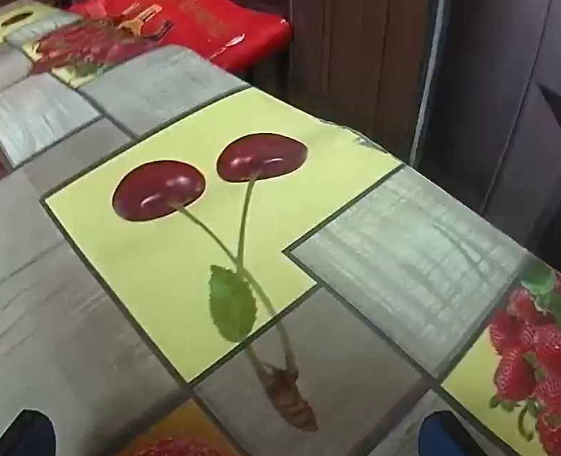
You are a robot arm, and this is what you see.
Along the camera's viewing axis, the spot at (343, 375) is 11.9 centimetres out.
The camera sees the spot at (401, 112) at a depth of 32.5 centimetres.
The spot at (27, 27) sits 35.7 centimetres from the camera.
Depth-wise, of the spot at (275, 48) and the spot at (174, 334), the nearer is the spot at (174, 334).
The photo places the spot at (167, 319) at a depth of 13.2 centimetres.
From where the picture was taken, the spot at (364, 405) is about 11.2 centimetres away.
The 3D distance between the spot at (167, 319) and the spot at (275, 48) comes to 48.0 centimetres.
